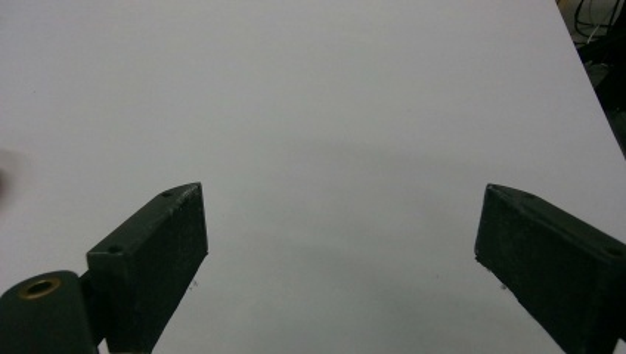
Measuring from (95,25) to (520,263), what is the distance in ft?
1.15

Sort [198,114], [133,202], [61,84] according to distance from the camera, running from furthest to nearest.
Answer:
[61,84]
[198,114]
[133,202]

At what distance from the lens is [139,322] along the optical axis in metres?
0.06

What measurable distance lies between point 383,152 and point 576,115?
0.400ft

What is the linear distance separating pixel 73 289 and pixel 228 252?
88mm

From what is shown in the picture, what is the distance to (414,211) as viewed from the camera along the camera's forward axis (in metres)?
0.15

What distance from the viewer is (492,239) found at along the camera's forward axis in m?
0.09

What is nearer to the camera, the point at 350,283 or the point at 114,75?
the point at 350,283

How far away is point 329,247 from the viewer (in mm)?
144

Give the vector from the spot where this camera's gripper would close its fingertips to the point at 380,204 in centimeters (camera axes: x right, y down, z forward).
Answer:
(2.4, 0.7, 4.4)

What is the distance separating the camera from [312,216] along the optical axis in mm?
154

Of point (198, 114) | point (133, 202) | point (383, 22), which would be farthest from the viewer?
point (383, 22)

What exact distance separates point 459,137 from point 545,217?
0.12 meters

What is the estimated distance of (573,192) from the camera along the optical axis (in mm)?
157

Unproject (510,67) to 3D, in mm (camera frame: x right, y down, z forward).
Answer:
(138, -76, 222)

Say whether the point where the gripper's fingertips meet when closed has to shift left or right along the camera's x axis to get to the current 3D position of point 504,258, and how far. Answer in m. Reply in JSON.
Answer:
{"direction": "right", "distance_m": 0.041}

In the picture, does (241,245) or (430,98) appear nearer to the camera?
(241,245)

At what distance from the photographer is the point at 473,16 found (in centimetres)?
26.7

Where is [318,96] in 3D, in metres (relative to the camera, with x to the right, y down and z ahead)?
(0.004, -0.052, 0.209)

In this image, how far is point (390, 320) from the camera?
0.406 feet

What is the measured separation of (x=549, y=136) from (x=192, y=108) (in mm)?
214

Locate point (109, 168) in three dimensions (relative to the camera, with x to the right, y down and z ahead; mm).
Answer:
(-112, -4, 176)

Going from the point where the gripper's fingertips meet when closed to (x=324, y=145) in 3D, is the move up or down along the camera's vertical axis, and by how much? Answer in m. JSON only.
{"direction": "up", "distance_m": 0.024}

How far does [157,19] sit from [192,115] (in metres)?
0.14

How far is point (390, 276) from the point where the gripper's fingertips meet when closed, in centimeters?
4.8

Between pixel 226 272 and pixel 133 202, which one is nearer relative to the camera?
pixel 226 272

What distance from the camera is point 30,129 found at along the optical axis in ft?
0.65
